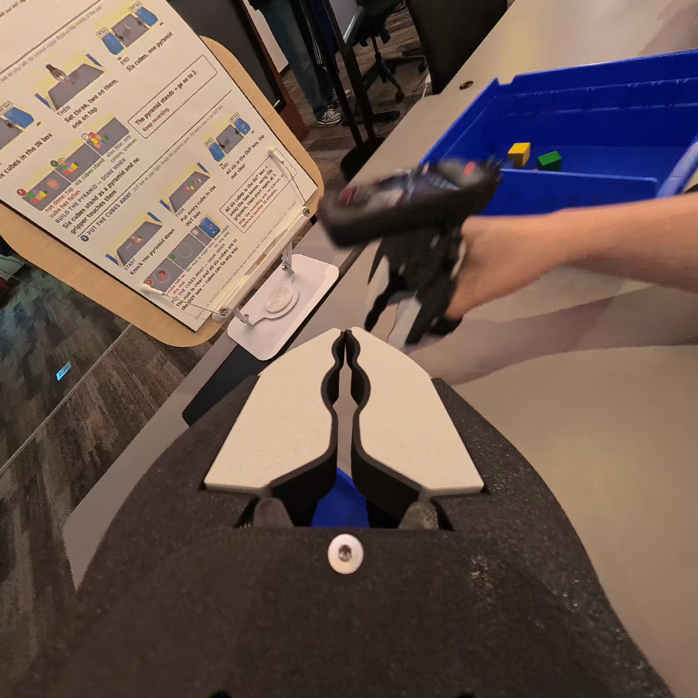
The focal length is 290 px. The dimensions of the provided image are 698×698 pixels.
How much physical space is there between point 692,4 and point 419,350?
2.908ft

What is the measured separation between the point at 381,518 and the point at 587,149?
0.615m

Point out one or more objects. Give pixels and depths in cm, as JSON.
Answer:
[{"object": "bin", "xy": [589, 124], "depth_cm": 43.9}]

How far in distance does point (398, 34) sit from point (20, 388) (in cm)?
517.7

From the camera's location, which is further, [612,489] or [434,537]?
[612,489]

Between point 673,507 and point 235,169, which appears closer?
point 673,507

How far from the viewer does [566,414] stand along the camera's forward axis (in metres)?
0.303

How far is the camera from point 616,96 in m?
0.399

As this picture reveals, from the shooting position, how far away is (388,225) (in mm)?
191

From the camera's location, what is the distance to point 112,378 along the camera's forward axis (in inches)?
84.18

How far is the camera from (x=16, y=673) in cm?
126.4

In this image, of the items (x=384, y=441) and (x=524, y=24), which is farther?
(x=524, y=24)

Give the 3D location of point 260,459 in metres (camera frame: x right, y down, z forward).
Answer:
(-0.021, 0.026, 0.069)

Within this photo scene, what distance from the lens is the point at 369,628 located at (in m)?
0.042

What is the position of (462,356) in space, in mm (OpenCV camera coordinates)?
(147, 9, 378)

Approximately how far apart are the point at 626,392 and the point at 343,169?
222.1 cm

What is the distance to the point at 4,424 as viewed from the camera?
2.534 metres

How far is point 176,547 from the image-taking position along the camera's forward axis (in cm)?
5.3
